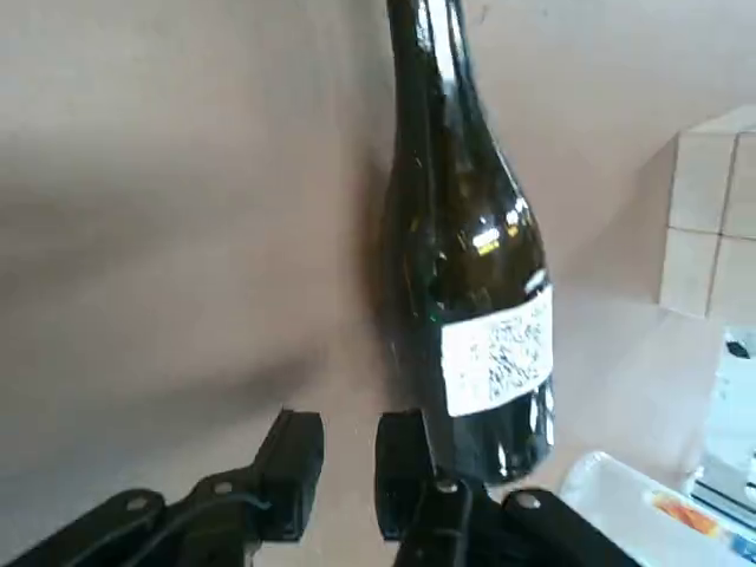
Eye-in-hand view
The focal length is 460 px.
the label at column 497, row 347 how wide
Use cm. 6.1
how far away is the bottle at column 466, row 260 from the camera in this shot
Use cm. 20.3
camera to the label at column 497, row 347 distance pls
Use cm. 21.3
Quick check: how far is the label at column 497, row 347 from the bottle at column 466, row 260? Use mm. 44
